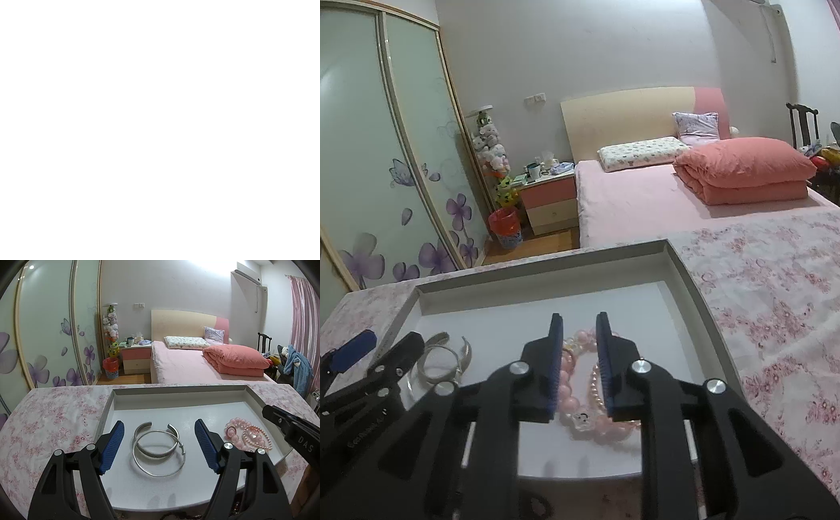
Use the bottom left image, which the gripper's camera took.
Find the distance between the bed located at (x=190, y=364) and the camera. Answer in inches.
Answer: 49.2 in
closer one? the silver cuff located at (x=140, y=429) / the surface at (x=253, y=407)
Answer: the silver cuff located at (x=140, y=429)
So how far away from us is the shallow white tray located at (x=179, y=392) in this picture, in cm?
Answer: 25.4 cm
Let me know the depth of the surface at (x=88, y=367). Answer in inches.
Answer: 57.7 in
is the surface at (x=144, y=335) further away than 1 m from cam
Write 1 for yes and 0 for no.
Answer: 1
